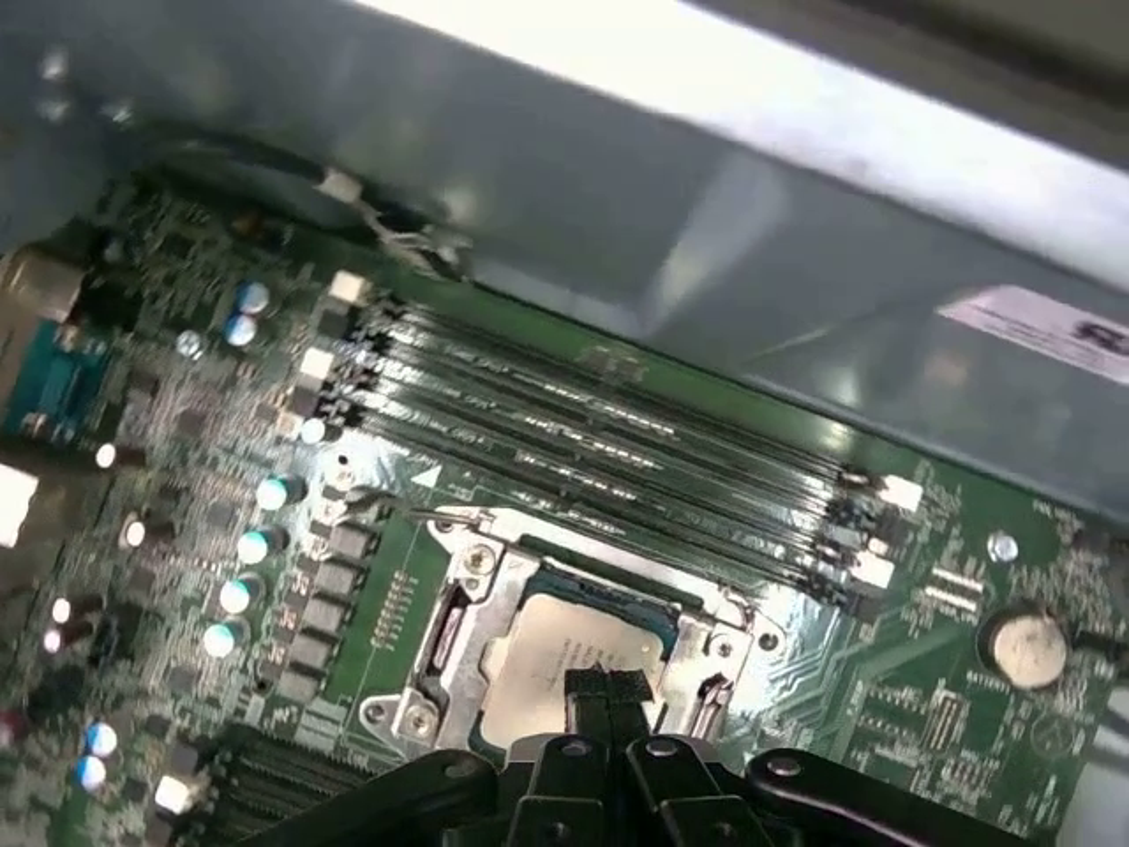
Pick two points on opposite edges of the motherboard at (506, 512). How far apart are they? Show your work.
Actual span ≈ 27.6 cm
Edges: (13, 512), (1075, 512)
Apparent span = 1075 - 13 = 1062 px
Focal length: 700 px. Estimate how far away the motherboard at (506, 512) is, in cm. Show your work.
Distance = focal length * actual span / apparent span = 700 * 27.6 / 1062 = 18.2 cm
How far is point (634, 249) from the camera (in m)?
0.117
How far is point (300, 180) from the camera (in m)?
0.143
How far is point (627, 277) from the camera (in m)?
0.140
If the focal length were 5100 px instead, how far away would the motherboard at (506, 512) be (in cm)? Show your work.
Distance = focal length * actual span / apparent span = 5100 * 27.6 / 1062 = 132.5 cm
